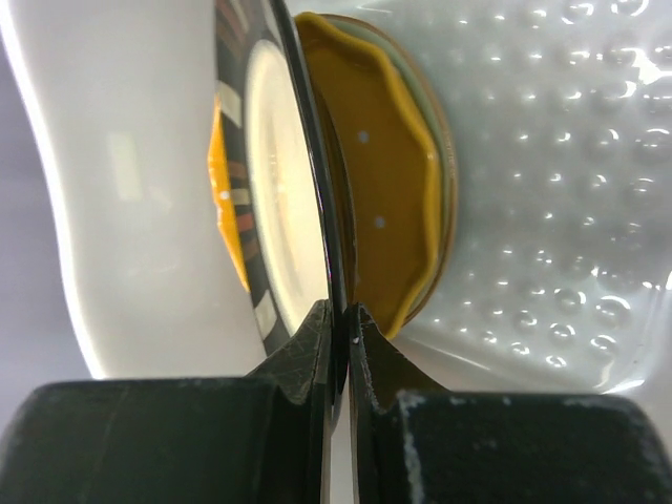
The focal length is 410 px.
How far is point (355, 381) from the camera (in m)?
0.081
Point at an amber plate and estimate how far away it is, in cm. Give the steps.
Location: (383, 158)
Edges: (356, 38), (414, 306)
Span in pixels = sqrt((414 - 356)^2 + (306 - 38)^2) = 274 px
Physical span ≈ 12.9 cm
Distance from the camera = focal length * physical span / span in pixels = 410 * 12.9 / 274 = 19.3 cm
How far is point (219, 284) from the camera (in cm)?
31.8
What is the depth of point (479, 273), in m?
0.222
